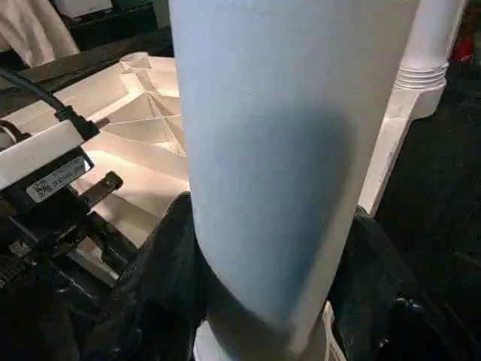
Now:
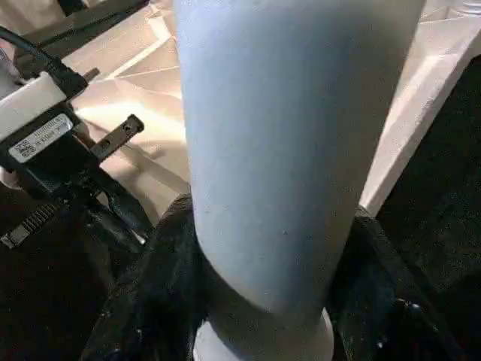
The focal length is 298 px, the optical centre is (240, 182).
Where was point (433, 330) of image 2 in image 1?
on the gripper
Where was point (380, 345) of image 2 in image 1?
on the gripper
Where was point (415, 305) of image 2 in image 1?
on the gripper
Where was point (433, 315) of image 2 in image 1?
on the gripper
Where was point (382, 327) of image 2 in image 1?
on the gripper
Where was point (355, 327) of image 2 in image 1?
on the gripper
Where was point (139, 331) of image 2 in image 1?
on the gripper
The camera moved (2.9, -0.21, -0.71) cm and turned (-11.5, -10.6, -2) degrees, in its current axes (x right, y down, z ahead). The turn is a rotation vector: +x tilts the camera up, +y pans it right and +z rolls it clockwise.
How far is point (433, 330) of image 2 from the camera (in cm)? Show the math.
In image 1: it moves with the camera, so can't triangulate
Estimated depth ≈ 5.2 cm
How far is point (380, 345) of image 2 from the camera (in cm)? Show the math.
In image 1: it moves with the camera, so can't triangulate
Estimated depth ≈ 6.0 cm
